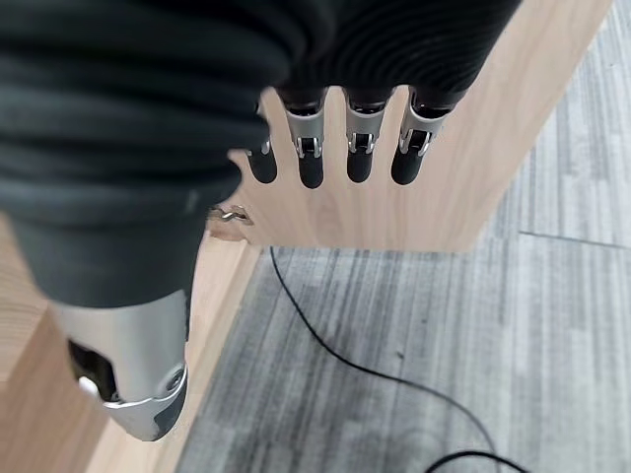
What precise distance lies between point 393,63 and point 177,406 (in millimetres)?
121

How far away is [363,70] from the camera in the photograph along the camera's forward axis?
0.072m

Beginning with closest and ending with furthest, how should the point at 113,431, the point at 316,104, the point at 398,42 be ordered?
the point at 398,42, the point at 316,104, the point at 113,431

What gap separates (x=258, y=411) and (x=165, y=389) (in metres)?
0.503

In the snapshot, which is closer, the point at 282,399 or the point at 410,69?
the point at 410,69

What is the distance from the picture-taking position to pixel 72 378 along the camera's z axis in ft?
1.753

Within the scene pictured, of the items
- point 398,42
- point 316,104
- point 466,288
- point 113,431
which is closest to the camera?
point 398,42

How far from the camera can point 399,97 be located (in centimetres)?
29.3

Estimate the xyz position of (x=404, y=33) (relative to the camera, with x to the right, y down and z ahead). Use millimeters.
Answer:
(21, -43, 62)

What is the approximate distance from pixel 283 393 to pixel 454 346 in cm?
30.5

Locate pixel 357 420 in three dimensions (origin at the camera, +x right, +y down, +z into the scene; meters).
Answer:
(0.094, 0.277, 0.509)

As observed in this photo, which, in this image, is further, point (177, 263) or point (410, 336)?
point (410, 336)

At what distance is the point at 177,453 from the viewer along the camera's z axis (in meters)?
0.505

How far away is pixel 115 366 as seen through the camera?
0.237 feet

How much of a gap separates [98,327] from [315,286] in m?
0.560

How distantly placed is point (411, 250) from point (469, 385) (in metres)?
0.240

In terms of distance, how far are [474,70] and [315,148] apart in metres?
0.098

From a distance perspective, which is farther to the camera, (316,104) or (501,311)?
(501,311)

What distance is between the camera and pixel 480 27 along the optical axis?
0.200 feet

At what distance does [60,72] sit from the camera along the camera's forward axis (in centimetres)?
4.0

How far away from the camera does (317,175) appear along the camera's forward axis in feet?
0.662

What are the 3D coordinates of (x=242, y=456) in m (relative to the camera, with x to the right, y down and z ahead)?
(-0.094, 0.337, 0.511)

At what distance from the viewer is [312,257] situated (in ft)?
2.109
